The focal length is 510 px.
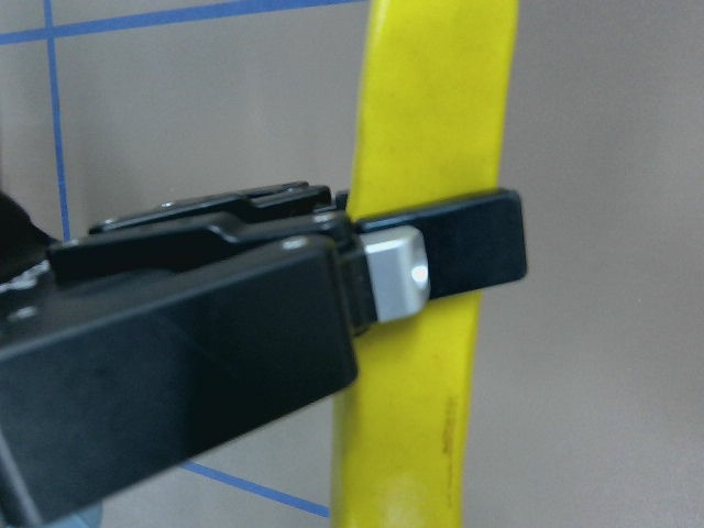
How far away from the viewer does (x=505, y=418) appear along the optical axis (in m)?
0.347

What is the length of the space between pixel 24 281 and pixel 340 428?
0.088 m

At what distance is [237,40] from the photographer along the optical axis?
385mm

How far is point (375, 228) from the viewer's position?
0.118 meters

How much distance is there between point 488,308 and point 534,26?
0.175 metres

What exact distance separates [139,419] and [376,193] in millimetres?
71

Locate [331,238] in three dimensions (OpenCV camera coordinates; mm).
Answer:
(-4, -5, 110)

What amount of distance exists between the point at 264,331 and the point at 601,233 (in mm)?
268

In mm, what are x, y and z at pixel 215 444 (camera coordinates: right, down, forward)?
(-25, 33, 92)

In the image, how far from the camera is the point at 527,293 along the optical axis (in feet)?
1.072

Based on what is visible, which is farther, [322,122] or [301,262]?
[322,122]

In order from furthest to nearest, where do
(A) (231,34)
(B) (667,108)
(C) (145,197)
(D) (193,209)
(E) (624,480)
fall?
(C) (145,197) > (A) (231,34) > (E) (624,480) > (B) (667,108) > (D) (193,209)

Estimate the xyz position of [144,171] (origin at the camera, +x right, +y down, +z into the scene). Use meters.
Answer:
(-0.183, -0.080, 0.447)

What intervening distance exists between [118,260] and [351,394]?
64mm

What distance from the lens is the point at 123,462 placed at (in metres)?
0.087

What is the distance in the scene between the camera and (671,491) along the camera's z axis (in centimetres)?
31.0

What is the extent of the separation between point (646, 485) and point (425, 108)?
0.314m

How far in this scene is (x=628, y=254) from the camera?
0.978 feet

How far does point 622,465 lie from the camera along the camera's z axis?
1.048 feet

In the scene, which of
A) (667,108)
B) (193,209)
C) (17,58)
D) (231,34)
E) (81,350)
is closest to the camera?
(81,350)

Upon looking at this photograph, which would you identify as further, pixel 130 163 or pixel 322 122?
pixel 130 163

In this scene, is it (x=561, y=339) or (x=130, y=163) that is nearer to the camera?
(x=561, y=339)

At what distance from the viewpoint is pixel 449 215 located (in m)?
0.117
